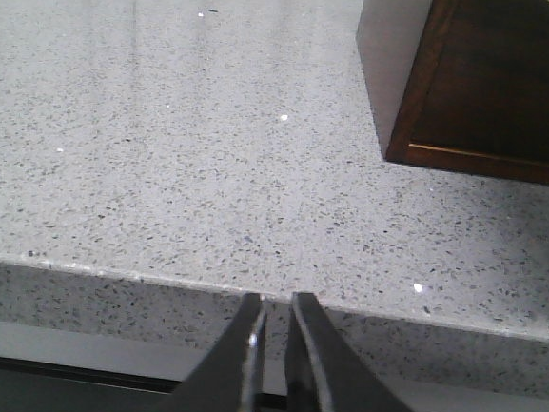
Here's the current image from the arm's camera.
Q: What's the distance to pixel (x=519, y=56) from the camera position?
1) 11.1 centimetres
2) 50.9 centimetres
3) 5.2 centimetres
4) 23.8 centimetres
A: 4
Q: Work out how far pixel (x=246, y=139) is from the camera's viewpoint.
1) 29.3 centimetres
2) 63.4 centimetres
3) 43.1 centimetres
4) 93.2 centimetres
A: 1
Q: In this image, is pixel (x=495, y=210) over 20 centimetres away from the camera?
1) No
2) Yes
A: 2
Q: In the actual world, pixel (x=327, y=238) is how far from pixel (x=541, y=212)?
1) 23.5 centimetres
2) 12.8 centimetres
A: 2
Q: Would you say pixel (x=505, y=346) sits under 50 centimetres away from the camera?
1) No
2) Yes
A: 2
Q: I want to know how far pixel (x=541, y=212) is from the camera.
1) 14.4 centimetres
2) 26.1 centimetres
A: 2
